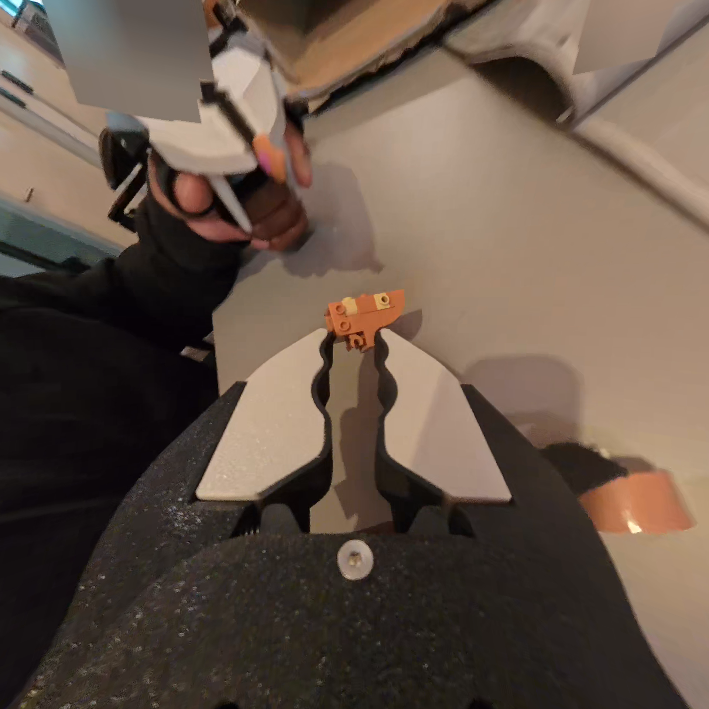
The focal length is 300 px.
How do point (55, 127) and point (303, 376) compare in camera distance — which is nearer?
point (303, 376)

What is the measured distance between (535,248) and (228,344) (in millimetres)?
267

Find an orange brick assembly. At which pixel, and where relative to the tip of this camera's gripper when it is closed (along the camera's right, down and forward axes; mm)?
(364, 316), offset (5, -8, -6)

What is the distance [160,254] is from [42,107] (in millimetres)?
3341

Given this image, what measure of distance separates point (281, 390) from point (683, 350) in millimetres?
151

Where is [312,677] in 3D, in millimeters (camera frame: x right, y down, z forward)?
(-5, 42, 38)

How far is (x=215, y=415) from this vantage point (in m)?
0.082

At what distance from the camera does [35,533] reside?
184 mm

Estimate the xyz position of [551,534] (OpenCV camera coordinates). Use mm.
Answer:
(38, 35, 57)

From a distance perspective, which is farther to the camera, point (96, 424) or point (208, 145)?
point (96, 424)

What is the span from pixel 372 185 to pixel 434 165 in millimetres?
51

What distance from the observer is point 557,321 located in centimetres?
14.1

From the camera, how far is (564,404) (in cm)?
13.1

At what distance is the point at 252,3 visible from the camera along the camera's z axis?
1.002ft

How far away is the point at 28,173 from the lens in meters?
1.899

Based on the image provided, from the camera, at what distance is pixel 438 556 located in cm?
5.0

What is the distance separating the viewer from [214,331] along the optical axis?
32.1 cm

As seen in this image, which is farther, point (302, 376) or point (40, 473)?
point (40, 473)
